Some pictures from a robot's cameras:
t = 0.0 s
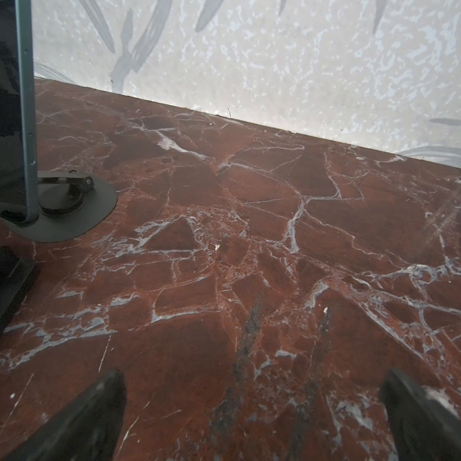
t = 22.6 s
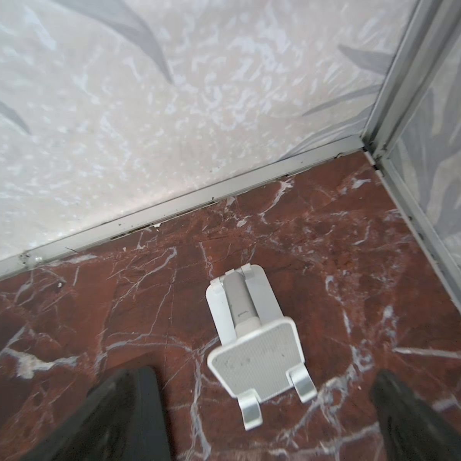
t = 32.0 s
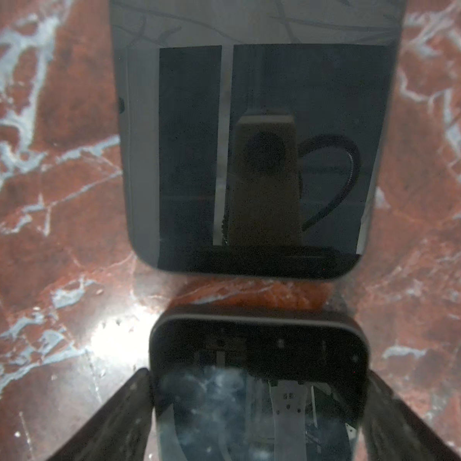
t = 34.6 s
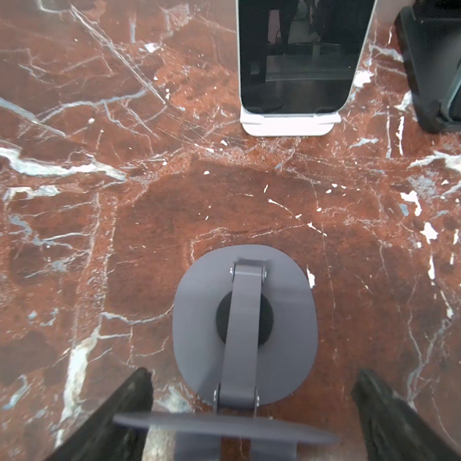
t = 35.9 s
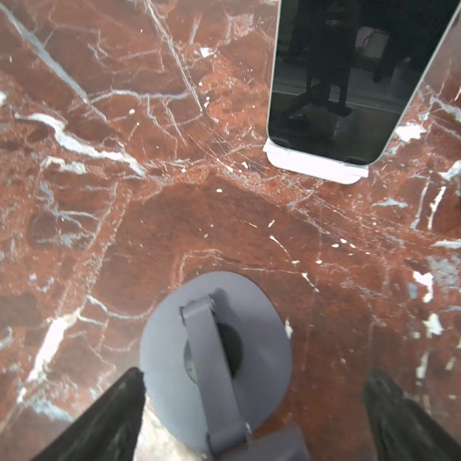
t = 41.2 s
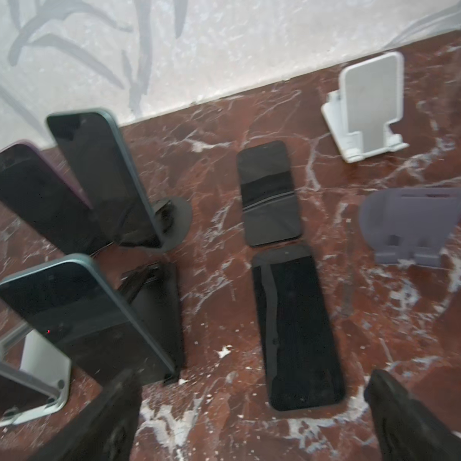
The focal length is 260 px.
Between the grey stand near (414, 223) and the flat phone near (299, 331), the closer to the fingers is the flat phone.
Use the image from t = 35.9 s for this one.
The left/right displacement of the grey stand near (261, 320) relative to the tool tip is 0.8 cm right.
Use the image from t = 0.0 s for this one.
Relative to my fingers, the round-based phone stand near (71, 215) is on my left.
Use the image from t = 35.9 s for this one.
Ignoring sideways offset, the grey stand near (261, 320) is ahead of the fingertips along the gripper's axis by 5.3 cm.
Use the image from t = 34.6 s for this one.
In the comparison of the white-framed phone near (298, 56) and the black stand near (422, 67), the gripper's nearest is the white-framed phone.
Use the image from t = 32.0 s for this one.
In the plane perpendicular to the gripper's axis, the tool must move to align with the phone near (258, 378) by 0.4 cm right and 1.0 cm up.
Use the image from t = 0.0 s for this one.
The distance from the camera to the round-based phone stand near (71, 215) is 22.7 cm.
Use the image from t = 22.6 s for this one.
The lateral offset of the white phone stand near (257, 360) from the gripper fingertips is 0.7 cm right.
